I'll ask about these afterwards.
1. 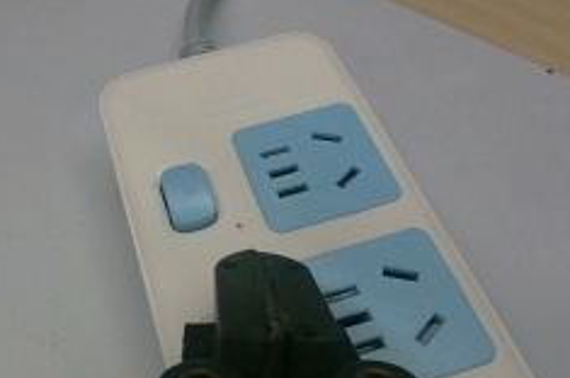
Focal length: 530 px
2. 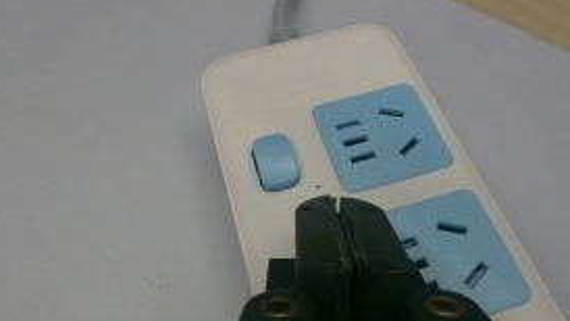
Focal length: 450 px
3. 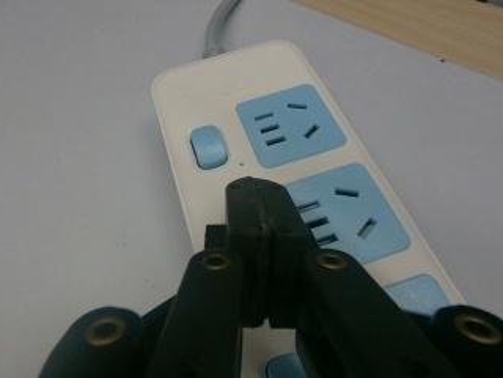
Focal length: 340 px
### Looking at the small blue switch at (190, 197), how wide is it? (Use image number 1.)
0.012m

